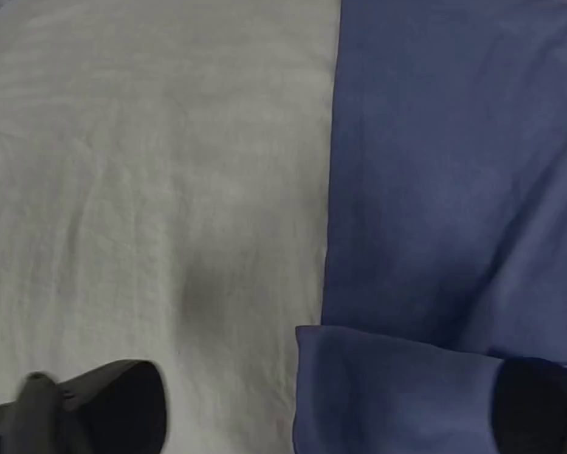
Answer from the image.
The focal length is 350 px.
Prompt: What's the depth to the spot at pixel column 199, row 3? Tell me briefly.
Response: Estimated at 304 mm.

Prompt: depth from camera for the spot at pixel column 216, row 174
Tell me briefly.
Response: I'd say 214 mm.

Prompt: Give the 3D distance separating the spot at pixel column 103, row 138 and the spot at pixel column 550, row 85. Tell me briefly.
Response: About 354 mm, straight-line.

